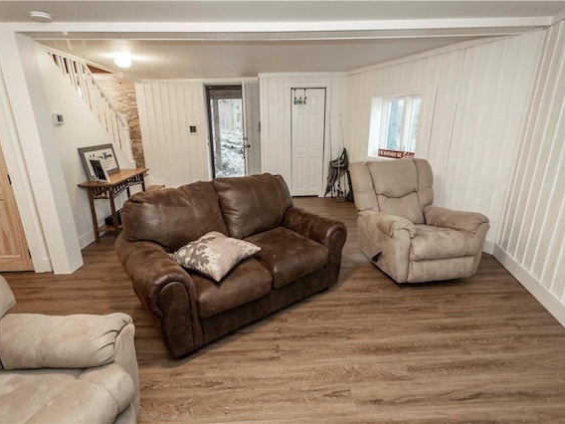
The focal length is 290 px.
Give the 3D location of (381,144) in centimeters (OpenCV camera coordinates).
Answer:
(161, -110, 486)

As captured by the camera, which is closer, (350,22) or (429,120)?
(350,22)

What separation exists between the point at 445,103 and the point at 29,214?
4.60 meters

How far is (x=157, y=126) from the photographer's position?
219 inches

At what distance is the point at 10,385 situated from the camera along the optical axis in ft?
3.59

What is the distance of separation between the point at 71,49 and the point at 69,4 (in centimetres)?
161

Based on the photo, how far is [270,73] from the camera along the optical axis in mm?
4991

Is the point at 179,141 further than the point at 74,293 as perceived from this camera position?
Yes

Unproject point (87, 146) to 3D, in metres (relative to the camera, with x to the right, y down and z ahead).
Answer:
(-2.49, -0.83, 3.65)

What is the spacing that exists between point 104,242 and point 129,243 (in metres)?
1.99

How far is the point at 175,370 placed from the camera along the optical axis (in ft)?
5.82

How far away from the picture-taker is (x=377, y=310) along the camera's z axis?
235 cm

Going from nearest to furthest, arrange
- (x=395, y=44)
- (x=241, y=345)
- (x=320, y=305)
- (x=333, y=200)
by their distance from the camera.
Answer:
1. (x=241, y=345)
2. (x=320, y=305)
3. (x=395, y=44)
4. (x=333, y=200)

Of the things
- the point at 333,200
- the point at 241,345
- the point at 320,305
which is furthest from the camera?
the point at 333,200

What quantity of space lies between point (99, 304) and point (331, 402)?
197 cm

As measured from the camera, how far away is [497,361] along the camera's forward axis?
1849 millimetres

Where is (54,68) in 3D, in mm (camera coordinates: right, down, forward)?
(-2466, -1552, 3085)

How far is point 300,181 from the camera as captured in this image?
18.5ft

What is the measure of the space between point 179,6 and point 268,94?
10.5ft

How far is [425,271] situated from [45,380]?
256 centimetres

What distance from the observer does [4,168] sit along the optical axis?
8.45ft

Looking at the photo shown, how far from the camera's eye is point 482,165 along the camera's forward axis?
322cm

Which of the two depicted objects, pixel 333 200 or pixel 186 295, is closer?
pixel 186 295
